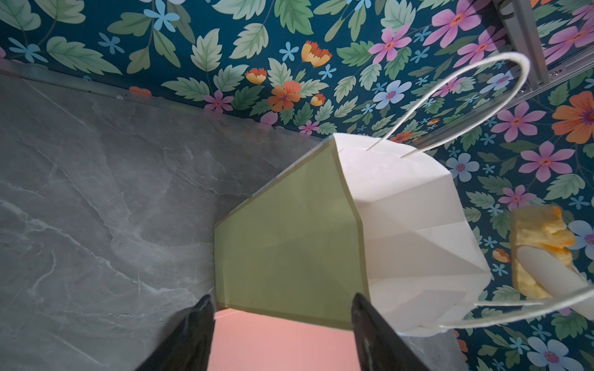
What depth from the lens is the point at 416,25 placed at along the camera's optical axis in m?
0.355

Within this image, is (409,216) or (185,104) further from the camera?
(185,104)

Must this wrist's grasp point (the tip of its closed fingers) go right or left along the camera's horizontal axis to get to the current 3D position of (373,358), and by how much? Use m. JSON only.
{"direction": "right", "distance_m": 0.034}

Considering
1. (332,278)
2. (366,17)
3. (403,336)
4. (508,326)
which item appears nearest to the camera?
(332,278)

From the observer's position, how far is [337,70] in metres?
0.412

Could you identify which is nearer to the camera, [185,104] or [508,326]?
[185,104]

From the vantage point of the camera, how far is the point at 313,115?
20.42 inches

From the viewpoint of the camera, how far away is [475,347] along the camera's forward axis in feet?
2.120

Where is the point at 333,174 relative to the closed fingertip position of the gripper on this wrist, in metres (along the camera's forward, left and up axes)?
(0.041, -0.033, 0.059)

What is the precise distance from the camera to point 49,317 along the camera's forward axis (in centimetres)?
21.5

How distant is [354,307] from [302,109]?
45.9 cm

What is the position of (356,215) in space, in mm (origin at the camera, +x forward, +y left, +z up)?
(122, -42, -16)

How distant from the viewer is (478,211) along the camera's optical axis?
650 millimetres

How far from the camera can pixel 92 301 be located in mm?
236

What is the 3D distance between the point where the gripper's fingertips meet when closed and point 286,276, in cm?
8.0

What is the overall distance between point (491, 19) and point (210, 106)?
1.772 feet

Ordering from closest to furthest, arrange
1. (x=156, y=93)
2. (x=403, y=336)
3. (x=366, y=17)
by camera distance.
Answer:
(x=366, y=17), (x=156, y=93), (x=403, y=336)

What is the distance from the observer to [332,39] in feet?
1.148

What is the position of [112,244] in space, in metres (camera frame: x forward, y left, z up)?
(0.263, 0.220, -0.068)

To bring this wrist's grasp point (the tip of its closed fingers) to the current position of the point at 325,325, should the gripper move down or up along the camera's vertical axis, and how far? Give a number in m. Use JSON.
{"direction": "down", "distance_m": 0.034}

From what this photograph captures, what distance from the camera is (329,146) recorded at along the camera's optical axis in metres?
0.138

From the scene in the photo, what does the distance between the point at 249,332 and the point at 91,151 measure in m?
0.329

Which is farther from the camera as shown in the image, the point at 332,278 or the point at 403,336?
the point at 403,336

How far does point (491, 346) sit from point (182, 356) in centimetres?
94.5

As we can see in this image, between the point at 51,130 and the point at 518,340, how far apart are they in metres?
1.110

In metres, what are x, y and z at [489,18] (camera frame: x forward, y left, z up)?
(0.366, -0.363, 0.281)

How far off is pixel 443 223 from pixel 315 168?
197 millimetres
